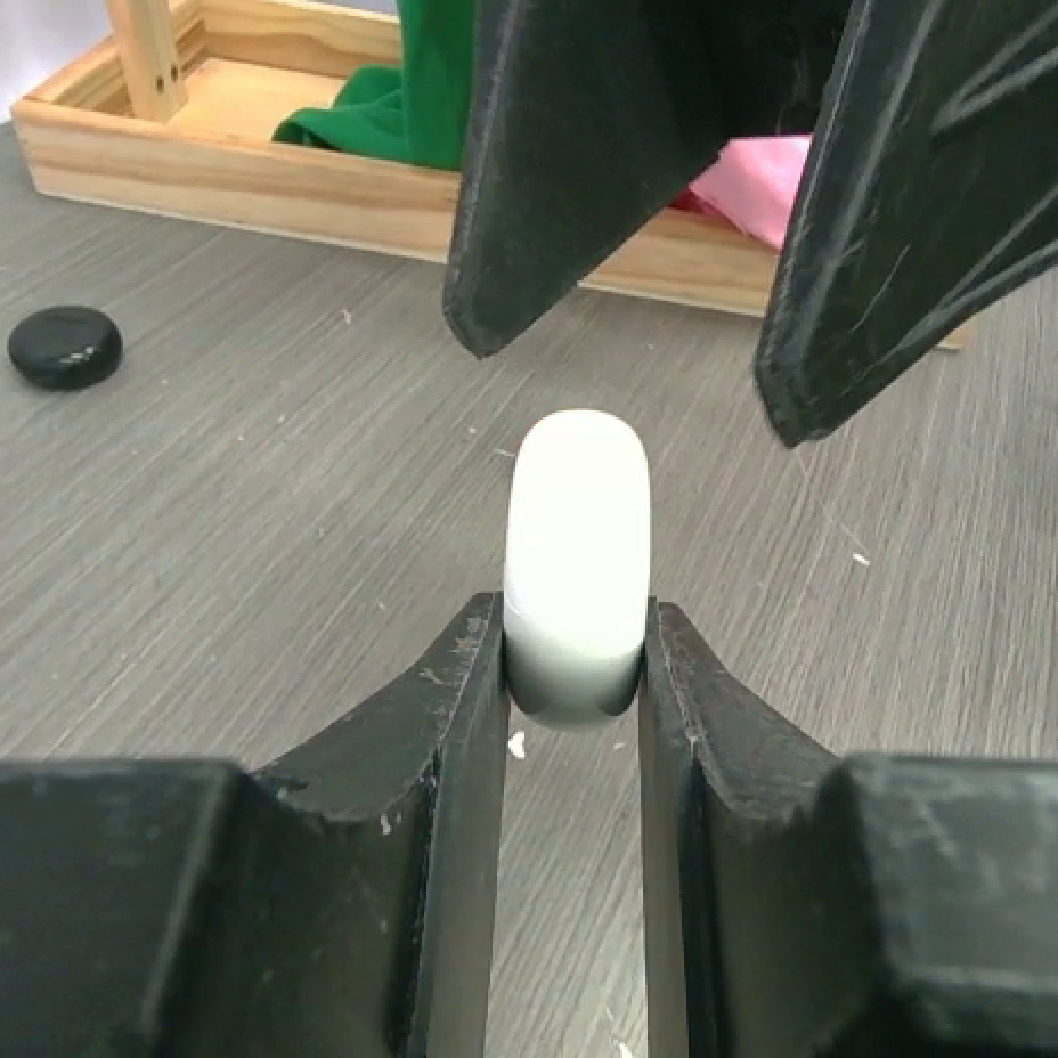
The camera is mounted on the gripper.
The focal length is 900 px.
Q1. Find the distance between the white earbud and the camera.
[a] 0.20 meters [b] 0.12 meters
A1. b

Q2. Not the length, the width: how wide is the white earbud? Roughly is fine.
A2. 0.02 meters

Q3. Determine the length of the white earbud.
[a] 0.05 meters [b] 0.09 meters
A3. a

